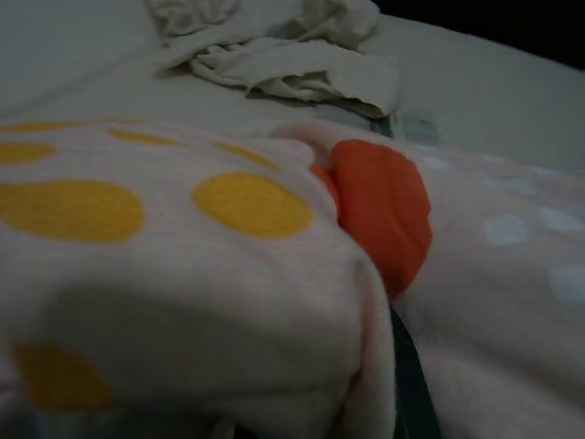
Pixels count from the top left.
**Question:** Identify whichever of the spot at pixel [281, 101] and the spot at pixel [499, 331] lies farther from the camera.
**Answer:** spot at pixel [281, 101]

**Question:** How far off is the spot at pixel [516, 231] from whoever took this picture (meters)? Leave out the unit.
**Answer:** 0.092

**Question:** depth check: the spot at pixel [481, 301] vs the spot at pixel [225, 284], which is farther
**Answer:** spot at pixel [481, 301]

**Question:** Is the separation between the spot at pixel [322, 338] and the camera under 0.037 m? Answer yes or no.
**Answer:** No

